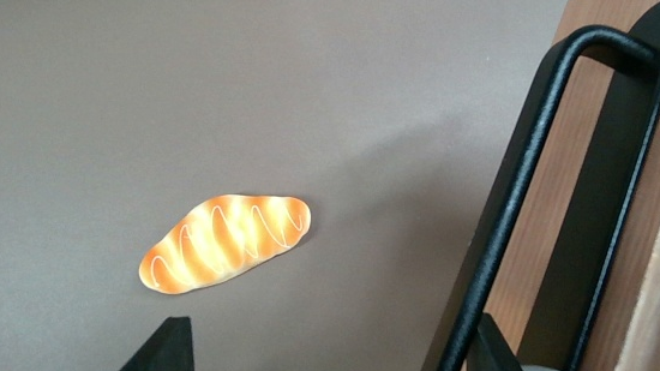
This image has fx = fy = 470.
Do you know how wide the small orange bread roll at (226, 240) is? 6.3 centimetres
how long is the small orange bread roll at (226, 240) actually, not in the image 13.1 centimetres
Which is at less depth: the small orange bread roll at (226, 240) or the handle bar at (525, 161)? the handle bar
